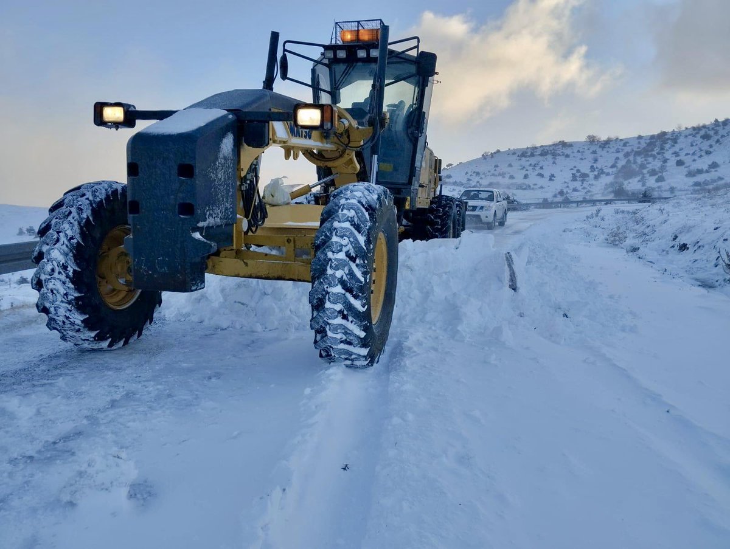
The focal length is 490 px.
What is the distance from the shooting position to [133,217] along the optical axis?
10.2 ft

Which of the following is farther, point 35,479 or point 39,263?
point 39,263

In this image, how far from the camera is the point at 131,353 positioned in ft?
13.1

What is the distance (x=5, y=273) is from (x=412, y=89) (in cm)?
592

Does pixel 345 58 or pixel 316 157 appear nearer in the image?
pixel 316 157

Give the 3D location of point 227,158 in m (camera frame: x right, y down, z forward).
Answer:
(-0.92, -0.78, 3.29)

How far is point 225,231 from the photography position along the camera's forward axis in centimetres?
337

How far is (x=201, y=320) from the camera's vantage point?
505cm

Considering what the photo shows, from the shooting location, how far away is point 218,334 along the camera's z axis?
15.1 ft

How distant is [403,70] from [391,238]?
158 inches

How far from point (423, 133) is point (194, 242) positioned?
524 cm

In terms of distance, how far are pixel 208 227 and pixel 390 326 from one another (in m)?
2.18

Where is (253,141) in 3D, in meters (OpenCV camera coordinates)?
(-0.78, -0.92, 3.42)

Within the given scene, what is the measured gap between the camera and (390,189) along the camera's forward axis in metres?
7.66

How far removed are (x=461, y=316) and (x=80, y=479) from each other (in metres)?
3.48

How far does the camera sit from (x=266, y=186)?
5.75m

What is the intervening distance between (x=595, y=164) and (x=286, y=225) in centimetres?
6383

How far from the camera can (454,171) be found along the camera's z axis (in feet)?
219

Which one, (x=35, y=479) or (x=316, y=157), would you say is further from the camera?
(x=316, y=157)

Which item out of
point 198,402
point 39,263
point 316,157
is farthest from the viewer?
point 316,157

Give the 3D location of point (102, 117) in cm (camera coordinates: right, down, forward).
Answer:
(-195, -116, 365)

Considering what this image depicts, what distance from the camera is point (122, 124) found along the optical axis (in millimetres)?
3680

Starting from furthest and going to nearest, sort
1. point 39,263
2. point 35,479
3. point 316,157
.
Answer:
point 316,157
point 39,263
point 35,479
